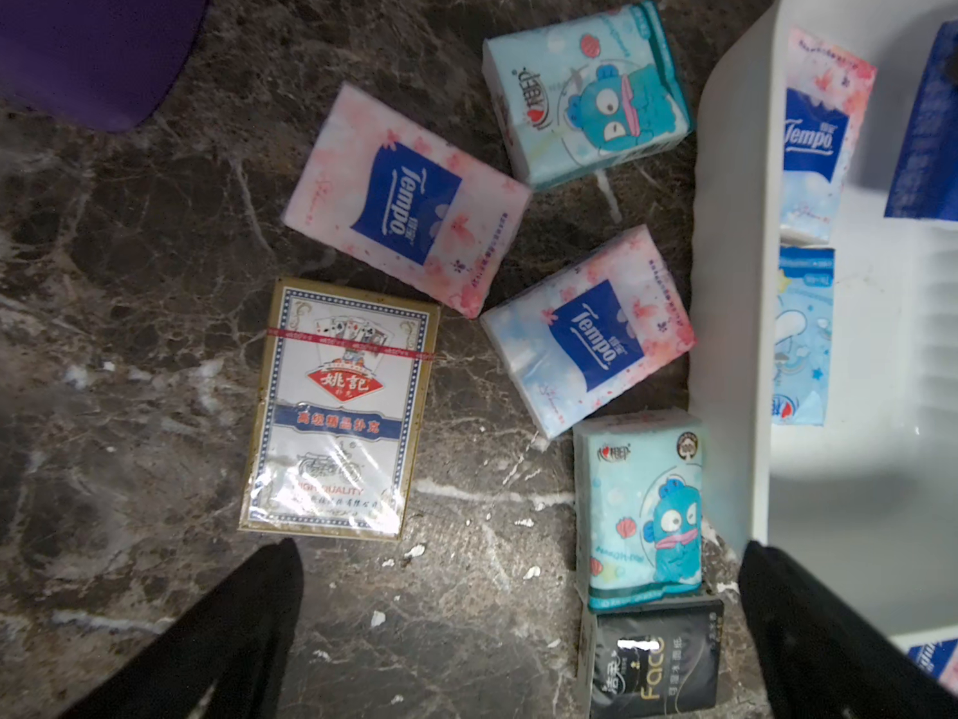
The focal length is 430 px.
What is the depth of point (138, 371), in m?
0.16
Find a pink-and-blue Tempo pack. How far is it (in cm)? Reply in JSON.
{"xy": [589, 338], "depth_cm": 16.8}
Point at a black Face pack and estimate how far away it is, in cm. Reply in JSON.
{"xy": [656, 655], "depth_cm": 19.0}
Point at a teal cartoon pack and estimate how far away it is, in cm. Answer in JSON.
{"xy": [589, 94], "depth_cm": 16.4}
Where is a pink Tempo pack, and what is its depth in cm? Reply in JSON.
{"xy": [408, 198], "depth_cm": 15.2}
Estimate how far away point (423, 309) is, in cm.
16.5
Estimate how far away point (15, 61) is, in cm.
11.9
